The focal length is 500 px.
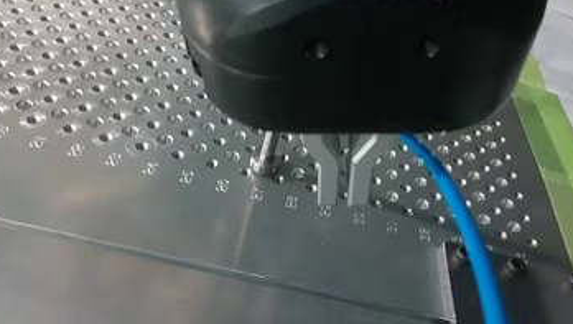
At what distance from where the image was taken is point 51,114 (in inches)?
11.48

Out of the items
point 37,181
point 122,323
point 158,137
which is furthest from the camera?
point 158,137

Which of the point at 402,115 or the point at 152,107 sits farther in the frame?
the point at 152,107

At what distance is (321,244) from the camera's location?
26.5 centimetres

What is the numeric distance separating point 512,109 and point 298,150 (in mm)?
207

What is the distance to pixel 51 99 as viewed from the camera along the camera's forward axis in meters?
0.303

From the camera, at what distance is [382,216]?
29.0cm

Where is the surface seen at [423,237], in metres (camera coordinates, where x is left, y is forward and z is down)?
(-0.079, 0.285, 0.044)

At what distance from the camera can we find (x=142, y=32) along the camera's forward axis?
0.371 meters

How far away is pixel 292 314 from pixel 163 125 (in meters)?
0.141

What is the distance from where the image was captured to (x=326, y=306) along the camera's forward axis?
0.238 metres

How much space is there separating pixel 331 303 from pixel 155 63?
20.7cm

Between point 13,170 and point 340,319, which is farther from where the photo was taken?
point 13,170

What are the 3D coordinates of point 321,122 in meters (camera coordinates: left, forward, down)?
(-0.007, 0.094, -0.007)

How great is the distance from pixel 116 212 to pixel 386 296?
14.1 cm

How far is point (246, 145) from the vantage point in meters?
0.308

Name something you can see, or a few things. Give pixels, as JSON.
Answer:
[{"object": "blue cable", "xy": [468, 234]}]

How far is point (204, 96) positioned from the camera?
1.099 feet
